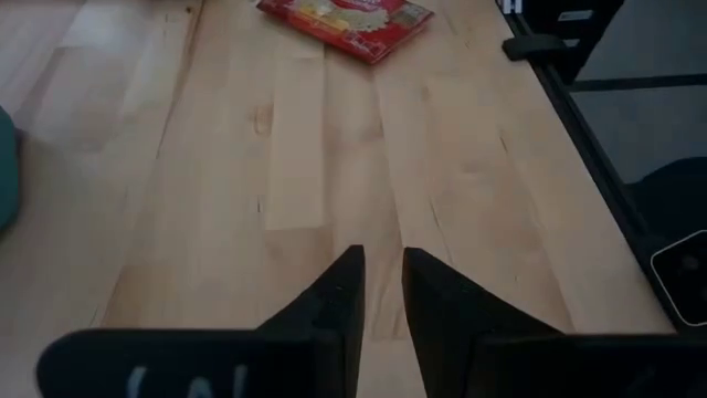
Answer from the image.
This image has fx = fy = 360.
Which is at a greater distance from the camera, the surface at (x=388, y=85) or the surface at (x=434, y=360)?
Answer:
the surface at (x=388, y=85)
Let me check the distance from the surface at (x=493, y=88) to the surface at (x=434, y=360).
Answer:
approximately 0.298 meters
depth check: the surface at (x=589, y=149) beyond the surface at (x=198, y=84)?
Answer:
no
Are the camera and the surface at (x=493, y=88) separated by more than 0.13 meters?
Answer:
yes
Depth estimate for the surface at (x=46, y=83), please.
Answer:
approximately 0.330 meters
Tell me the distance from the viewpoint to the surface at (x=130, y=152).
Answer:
approximately 0.283 meters
